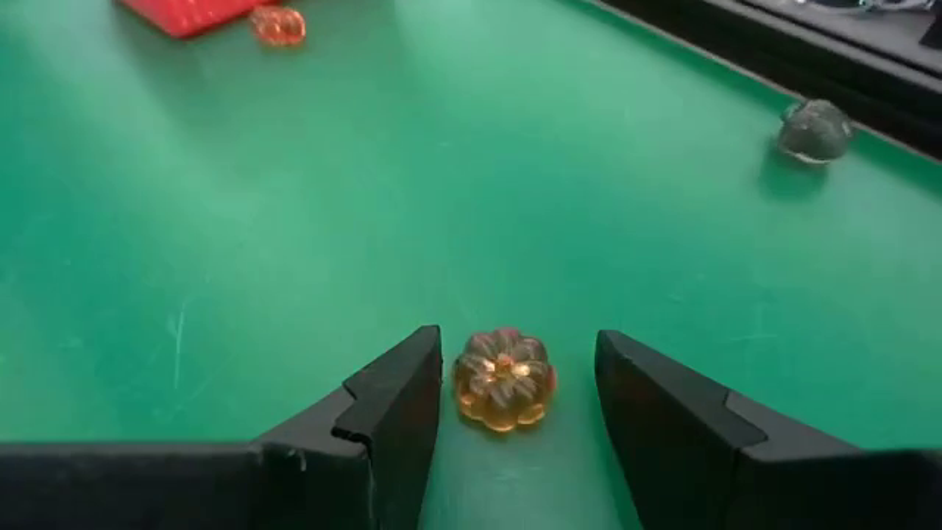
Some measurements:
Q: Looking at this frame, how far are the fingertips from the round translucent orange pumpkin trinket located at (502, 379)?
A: ~0.009 metres
